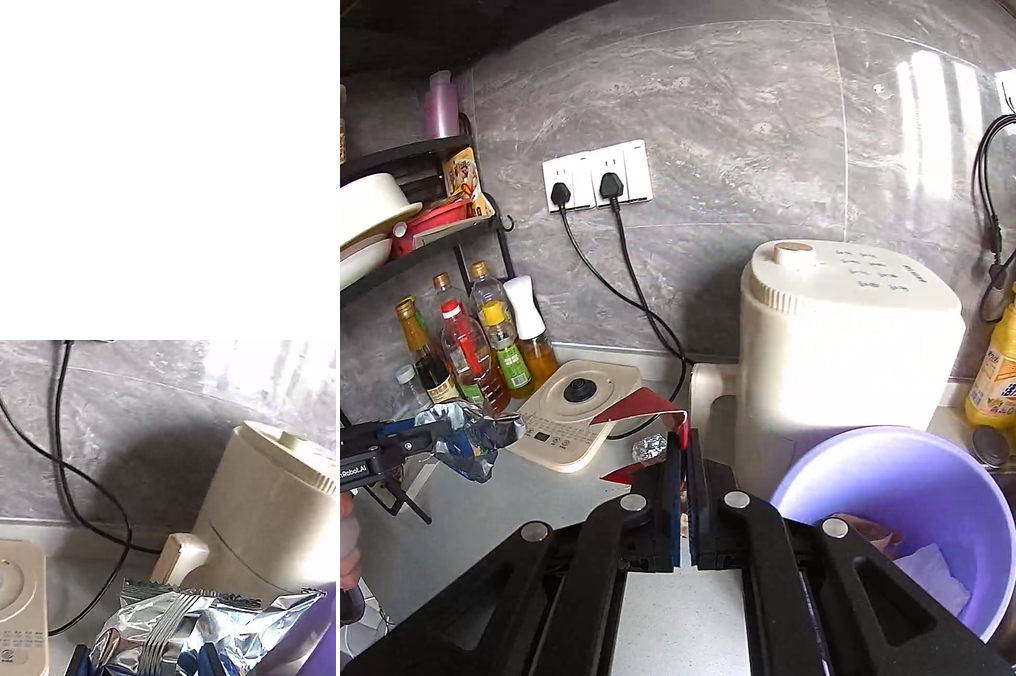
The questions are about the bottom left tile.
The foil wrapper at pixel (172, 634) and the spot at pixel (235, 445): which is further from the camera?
the spot at pixel (235, 445)
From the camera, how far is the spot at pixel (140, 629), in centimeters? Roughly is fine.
12 centimeters
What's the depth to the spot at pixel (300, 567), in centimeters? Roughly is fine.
32 centimeters
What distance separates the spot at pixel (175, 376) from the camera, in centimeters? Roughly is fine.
42 centimeters
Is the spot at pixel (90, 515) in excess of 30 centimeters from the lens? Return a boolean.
true
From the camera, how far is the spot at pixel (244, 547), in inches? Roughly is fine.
14 inches
